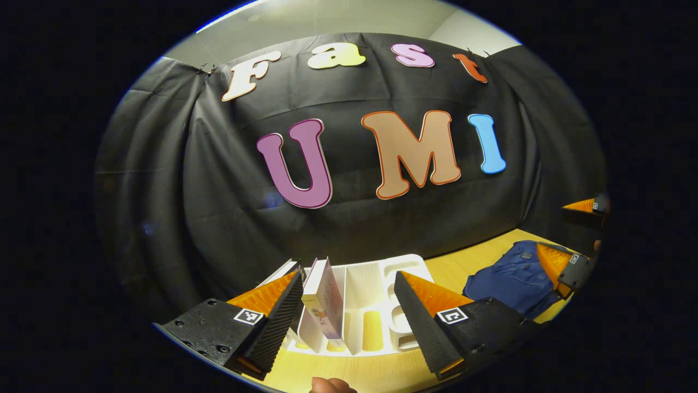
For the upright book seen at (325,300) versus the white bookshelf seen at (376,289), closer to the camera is the upright book.
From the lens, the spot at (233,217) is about 542 mm away.
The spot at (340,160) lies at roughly 538 mm from the camera.
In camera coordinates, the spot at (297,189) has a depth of 555 mm.
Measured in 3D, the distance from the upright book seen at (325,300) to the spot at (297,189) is 408 mm.
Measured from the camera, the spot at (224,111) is 510 mm away.
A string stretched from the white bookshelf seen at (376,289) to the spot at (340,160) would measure 444 mm.
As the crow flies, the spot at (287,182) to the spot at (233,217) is 264 mm.
